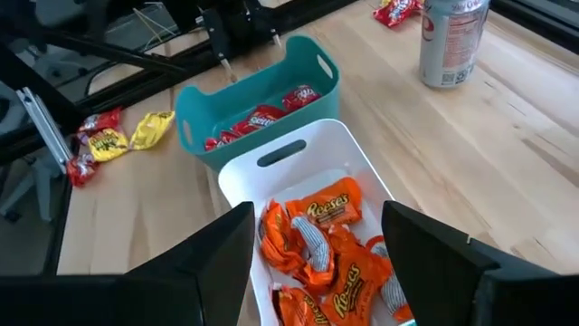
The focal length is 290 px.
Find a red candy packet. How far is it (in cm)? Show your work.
Location: (302, 95)
Endpoints: (284, 105), (313, 90)
Size in the image = sqrt((313 - 284)^2 + (105 - 90)^2) = 33 px
True size ≈ 4.6 cm
Depth = focal length * true size / size in the image = 290 * 4.6 / 33 = 40.4 cm
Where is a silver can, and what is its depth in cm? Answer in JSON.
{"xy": [453, 17], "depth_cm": 30.6}
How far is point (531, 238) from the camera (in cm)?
26.4
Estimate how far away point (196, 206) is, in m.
0.39
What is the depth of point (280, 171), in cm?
33.4
